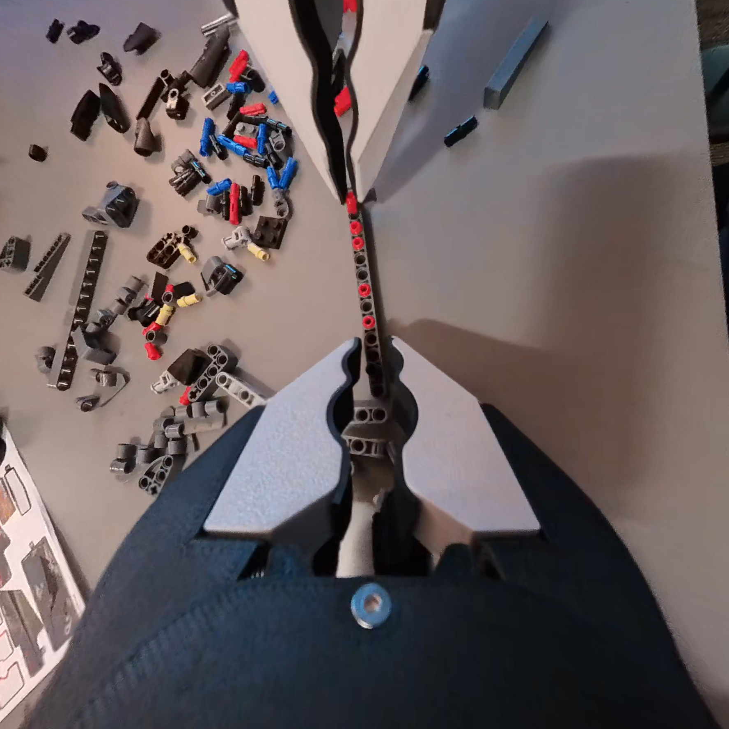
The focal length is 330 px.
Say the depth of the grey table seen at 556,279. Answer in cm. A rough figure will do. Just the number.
14

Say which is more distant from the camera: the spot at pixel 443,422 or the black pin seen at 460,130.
black pin seen at 460,130

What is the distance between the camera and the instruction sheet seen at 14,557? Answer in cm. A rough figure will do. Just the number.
20

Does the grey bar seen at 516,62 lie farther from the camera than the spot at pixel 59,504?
No

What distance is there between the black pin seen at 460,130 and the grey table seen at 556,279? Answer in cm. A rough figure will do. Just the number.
9

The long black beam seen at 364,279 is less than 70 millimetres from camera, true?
No

